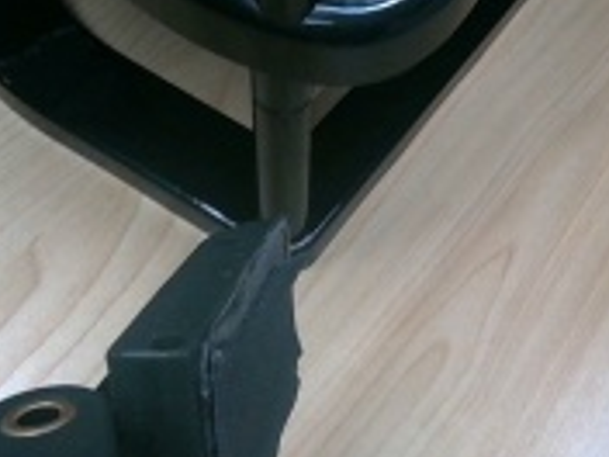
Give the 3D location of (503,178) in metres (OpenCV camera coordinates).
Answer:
(0.078, -0.020, 0.289)

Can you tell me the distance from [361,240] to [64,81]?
0.398ft

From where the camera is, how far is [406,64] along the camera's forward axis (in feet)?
0.649

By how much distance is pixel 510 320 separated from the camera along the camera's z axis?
25.4 cm

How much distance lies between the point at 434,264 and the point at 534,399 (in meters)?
0.060

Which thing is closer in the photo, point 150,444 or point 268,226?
point 150,444

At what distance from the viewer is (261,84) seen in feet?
0.653

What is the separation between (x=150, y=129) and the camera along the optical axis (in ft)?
0.929

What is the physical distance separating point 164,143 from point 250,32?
10.7 centimetres

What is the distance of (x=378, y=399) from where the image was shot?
0.781 feet

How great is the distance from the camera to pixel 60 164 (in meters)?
0.287

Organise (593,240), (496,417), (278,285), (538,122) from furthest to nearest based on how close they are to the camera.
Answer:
(538,122), (593,240), (496,417), (278,285)

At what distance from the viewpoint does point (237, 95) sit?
305 mm

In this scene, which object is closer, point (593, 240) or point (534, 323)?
point (534, 323)

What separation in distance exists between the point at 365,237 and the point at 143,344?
0.197 m

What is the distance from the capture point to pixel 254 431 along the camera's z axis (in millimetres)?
89

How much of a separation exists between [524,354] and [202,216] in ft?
0.391

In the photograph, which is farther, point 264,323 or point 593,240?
point 593,240

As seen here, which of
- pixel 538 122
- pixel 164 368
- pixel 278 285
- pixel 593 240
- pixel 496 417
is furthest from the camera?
pixel 538 122

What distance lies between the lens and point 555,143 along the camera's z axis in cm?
29.9

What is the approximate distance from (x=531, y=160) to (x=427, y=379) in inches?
4.16

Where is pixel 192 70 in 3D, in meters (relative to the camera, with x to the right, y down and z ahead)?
(-0.041, -0.060, 0.310)

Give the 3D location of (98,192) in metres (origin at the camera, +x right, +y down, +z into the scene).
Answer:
(-0.069, -0.012, 0.280)
